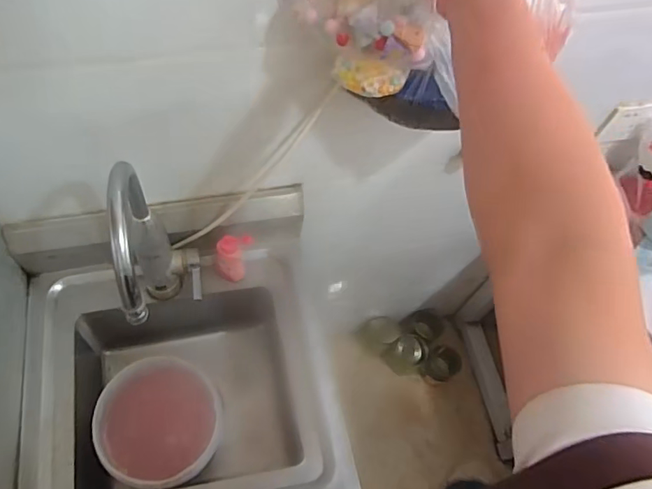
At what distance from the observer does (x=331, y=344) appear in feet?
5.484

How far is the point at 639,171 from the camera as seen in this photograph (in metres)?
1.010

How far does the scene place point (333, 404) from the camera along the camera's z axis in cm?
80.7

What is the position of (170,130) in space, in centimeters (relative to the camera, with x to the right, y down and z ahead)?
(-23.1, -16.6, 71.1)

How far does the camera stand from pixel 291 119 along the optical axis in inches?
28.77

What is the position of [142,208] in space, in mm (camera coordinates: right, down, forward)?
(-257, -50, 666)

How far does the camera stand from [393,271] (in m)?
1.661

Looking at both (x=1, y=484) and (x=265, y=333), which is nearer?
(x=1, y=484)

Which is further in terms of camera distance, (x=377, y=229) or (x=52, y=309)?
(x=377, y=229)

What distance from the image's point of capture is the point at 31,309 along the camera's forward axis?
2.721 feet

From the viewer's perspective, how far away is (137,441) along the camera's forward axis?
79.9 centimetres

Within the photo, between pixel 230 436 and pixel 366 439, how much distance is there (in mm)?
800

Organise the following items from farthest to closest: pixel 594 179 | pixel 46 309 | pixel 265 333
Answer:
pixel 265 333 > pixel 46 309 > pixel 594 179

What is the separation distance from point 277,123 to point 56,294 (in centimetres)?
50.3

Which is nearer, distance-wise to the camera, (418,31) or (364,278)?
(418,31)

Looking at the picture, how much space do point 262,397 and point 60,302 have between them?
0.433 metres

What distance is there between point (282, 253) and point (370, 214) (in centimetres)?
72.9

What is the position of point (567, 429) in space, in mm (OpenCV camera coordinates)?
(122, 95, 269)

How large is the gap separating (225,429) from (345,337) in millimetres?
779

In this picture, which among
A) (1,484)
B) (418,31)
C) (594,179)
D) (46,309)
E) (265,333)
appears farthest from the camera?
(265,333)

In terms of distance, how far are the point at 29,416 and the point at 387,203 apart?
117.0 centimetres

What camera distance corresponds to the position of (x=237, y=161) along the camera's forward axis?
30.81 inches

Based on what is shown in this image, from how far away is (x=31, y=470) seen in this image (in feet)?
2.325
